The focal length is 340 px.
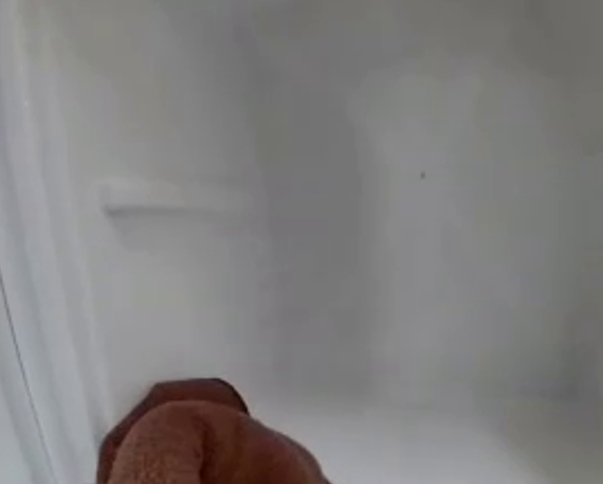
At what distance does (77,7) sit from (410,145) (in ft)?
0.599

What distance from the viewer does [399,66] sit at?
0.212 m

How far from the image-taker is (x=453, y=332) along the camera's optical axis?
21.3 cm

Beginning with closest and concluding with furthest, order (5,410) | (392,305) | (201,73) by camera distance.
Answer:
(5,410) → (201,73) → (392,305)

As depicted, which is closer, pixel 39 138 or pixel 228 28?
pixel 39 138

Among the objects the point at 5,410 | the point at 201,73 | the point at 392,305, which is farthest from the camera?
the point at 392,305

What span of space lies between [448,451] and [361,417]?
6.2 cm

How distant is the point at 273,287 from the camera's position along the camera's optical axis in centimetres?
22.5

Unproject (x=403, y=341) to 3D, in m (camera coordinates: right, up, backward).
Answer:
(0.066, -0.059, -0.219)

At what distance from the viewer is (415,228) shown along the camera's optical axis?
21.7 centimetres

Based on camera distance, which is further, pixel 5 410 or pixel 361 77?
pixel 361 77

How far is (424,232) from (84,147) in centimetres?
18.6

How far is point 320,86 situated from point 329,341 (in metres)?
0.160

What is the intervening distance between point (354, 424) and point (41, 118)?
243 mm

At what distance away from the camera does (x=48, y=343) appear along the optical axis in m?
0.083

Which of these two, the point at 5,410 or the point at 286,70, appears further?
the point at 286,70

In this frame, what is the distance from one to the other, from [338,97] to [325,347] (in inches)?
6.14

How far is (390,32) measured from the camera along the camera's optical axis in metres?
0.211

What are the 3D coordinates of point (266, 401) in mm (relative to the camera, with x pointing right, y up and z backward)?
(-18, -106, -216)

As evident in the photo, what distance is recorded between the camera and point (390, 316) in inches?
8.69

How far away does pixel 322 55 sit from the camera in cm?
22.0

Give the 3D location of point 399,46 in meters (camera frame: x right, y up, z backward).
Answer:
(0.065, 0.116, -0.211)

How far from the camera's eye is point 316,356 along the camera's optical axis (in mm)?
227
